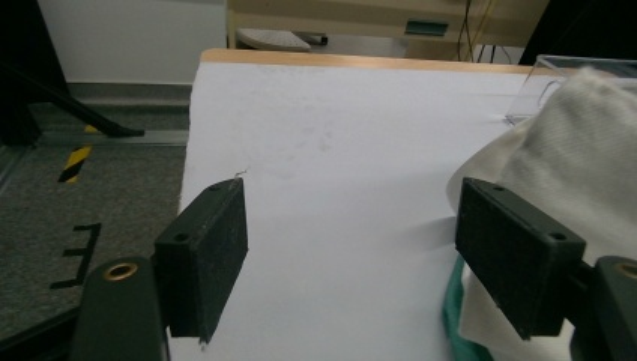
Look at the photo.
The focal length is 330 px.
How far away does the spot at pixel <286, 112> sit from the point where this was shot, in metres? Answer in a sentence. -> The estimated depth of the spot at pixel <286, 112> from the camera is 0.342 metres.
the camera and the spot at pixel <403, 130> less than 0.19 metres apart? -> No
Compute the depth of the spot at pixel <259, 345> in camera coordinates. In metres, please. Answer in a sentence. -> The z-distance from the camera to the spot at pixel <259, 345> is 0.168 metres.
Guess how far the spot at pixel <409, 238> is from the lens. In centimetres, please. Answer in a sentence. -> The camera is separated from the spot at pixel <409, 238> by 23.6 centimetres.
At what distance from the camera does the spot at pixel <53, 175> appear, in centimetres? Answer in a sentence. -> The spot at pixel <53, 175> has a depth from the camera of 101.6 centimetres.
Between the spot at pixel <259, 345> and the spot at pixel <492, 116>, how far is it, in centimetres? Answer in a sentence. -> Taking depth into account, the spot at pixel <492, 116> and the spot at pixel <259, 345> are 37.1 centimetres apart.
